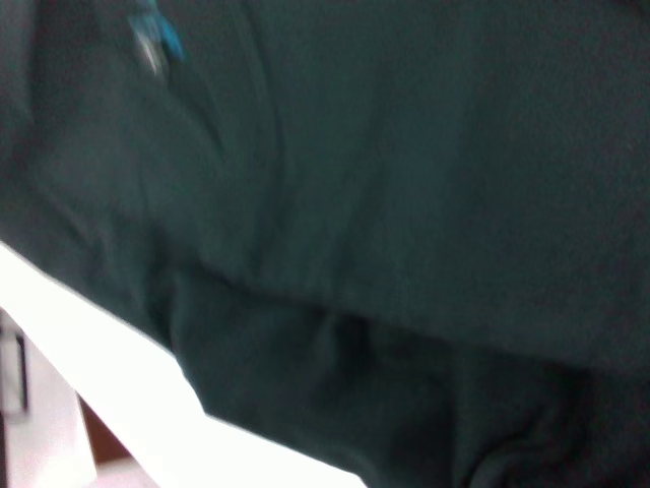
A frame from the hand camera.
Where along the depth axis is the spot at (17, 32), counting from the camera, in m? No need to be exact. 0.35 m.
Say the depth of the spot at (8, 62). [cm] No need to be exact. The camera is 36 cm from the spot at (8, 62).
